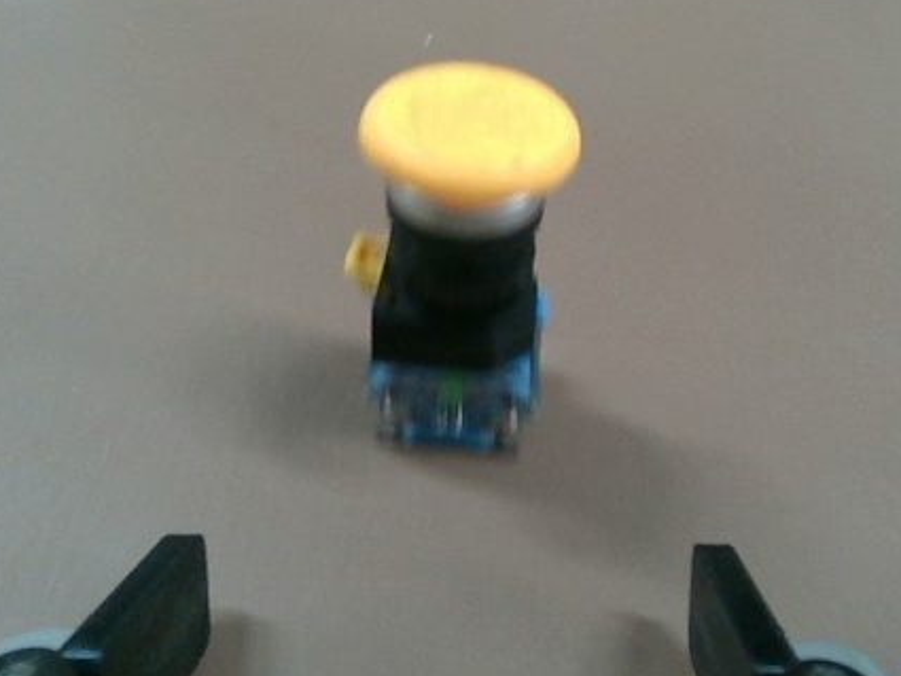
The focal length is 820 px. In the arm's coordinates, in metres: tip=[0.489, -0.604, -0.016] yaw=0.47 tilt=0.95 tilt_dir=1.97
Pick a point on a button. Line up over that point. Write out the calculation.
Button: at (454, 276)
Spot straight below the gripper: (451, 595)
Error right in the picture ≈ -0.003 m
Error up in the picture ≈ 0.029 m
Picture right, in the arm's axes = (cos(yaw), sin(yaw)) = (cos(0.47), sin(0.47)) = (0.892, 0.453)
Picture up, in the arm's axes = (-sin(yaw), cos(yaw)) = (-0.453, 0.892)
Move = error right × picture right + error up × picture up = -0.003 × (0.892, 0.453) + 0.029 × (-0.453, 0.892) = (-0.016, 0.025) m
New position = tip + move = (0.489, -0.604) + (-0.016, 0.025) = (0.473, -0.579) m
Distance to move = √((-0.016)² + 0.025²) = 0.030 m
Already lined up (within 0.02 m)? 0.030 ≥ 0.02, so no
